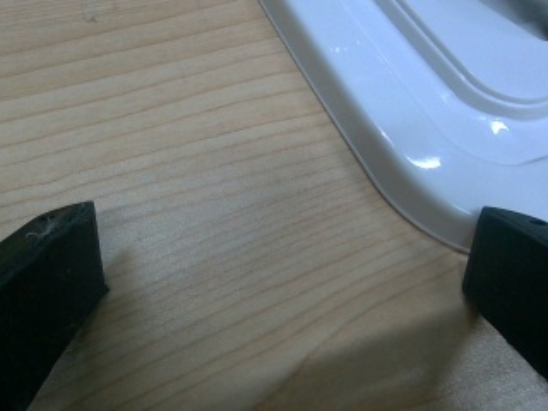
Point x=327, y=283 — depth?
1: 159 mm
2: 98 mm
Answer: 2
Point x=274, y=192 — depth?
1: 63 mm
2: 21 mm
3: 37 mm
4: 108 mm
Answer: 4
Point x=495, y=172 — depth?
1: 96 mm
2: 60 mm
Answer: 1
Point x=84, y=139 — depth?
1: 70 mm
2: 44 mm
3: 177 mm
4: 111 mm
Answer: 4
